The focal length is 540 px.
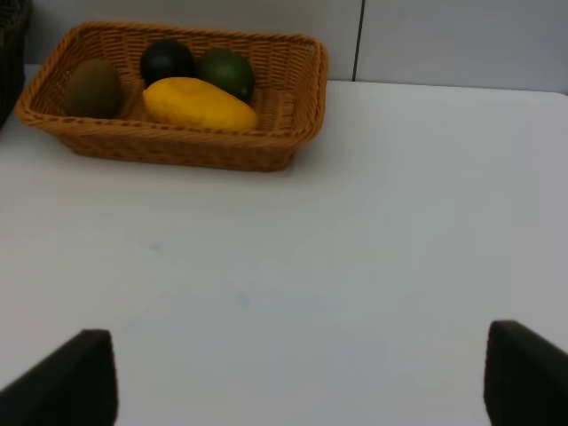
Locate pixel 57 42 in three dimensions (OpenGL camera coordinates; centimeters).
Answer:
(-28.8, 21.7, -68.7)

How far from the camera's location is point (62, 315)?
437mm

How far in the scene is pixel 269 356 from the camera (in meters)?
0.419

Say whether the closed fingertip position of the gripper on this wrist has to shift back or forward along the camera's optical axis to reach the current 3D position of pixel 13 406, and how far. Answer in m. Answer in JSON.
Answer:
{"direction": "back", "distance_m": 0.025}

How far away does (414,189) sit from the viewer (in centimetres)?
55.6

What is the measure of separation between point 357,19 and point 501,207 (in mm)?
275

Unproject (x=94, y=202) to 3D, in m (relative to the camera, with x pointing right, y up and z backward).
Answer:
(-0.185, 0.012, -0.525)

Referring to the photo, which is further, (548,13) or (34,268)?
(548,13)

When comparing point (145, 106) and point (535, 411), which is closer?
point (535, 411)

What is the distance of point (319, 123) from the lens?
0.516 meters

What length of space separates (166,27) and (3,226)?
0.293 meters

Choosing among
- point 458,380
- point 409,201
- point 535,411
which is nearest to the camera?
point 535,411

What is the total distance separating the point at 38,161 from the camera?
562mm

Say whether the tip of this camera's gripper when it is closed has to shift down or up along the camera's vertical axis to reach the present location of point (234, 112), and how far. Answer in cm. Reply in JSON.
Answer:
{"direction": "up", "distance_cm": 13.2}

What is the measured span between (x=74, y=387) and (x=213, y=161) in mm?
448

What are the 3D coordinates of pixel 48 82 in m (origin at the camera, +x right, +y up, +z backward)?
(-0.244, 0.137, -0.562)

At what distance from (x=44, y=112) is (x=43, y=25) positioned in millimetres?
188

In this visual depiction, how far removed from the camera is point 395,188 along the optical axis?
55.6cm

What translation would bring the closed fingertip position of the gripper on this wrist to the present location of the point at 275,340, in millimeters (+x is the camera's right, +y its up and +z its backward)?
(-11, -69, -309)

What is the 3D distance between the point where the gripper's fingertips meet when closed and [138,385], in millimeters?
315

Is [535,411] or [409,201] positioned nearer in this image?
[535,411]

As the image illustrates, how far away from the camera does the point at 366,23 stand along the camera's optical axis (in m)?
0.641

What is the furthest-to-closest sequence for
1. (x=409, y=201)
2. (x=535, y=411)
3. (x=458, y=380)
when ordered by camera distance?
(x=409, y=201) > (x=458, y=380) > (x=535, y=411)

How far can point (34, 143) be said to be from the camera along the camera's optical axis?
0.581 m

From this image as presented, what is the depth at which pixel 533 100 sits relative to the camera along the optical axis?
26.50 inches

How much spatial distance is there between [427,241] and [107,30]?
1.439 feet

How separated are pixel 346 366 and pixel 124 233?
23.4 centimetres
